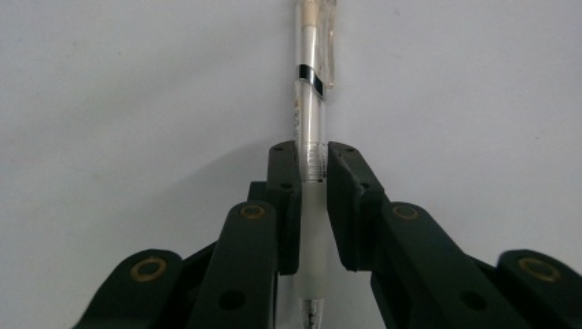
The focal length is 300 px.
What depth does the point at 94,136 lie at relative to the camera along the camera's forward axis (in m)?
0.118

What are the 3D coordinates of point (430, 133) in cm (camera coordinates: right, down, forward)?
(5.8, -1.3, 12.3)

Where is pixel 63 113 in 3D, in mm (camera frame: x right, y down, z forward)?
(-91, -21, 118)

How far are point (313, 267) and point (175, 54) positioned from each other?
0.099 metres

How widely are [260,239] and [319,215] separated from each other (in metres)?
0.031

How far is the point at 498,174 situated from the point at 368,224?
80mm

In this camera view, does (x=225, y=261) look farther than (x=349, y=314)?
No

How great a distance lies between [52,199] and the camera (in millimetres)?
115

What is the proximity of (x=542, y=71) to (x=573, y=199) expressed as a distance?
0.182 ft

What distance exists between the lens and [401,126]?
0.123 metres

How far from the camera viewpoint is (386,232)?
0.237 ft

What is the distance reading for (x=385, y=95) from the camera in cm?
12.4

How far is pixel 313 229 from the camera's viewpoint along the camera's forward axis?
0.093 metres

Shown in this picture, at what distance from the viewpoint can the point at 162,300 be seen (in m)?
0.053

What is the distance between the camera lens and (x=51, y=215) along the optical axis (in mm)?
115

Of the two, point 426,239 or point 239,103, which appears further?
point 239,103
